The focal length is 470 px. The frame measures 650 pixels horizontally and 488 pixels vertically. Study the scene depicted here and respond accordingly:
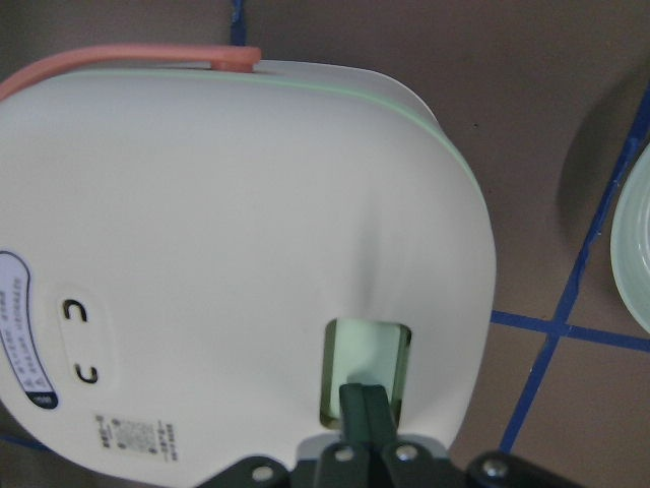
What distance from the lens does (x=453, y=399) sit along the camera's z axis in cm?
15.4

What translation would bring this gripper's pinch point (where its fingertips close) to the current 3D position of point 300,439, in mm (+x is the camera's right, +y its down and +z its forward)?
(-21, 8, 1)

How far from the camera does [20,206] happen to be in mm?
141

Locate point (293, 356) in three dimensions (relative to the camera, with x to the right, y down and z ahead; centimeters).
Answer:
(-1.2, 3.6, 14.6)

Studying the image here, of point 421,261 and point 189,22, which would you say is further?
point 189,22

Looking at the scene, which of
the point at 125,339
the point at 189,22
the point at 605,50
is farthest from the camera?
the point at 189,22

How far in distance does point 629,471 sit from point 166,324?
0.41m

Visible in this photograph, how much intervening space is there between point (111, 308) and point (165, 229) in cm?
3.6

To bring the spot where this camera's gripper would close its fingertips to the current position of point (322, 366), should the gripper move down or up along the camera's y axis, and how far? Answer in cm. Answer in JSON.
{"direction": "up", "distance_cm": 2.1}

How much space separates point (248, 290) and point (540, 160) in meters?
0.23

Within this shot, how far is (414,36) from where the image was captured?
273mm

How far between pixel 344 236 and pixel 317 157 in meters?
0.02

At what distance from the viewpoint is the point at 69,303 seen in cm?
15.2

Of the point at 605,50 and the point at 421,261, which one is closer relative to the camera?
the point at 421,261

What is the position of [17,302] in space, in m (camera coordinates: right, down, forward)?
(-0.104, 0.020, 0.155)

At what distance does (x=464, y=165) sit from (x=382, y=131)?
0.103 ft

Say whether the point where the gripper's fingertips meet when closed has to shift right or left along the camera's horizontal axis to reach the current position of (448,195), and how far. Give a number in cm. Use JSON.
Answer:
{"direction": "right", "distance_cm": 2.3}

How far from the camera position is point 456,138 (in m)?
0.29

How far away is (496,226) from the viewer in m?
0.31

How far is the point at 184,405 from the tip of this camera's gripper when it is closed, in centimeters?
6.1

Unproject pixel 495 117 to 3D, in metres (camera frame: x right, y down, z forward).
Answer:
(0.100, -0.075, 0.285)

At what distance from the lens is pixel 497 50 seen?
0.27 metres

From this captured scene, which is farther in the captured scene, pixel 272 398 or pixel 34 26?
pixel 34 26

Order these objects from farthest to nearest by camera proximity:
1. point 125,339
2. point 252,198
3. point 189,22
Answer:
point 189,22 > point 125,339 > point 252,198

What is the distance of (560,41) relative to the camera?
0.26 m

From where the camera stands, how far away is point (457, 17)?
266 mm

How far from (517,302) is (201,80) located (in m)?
0.27
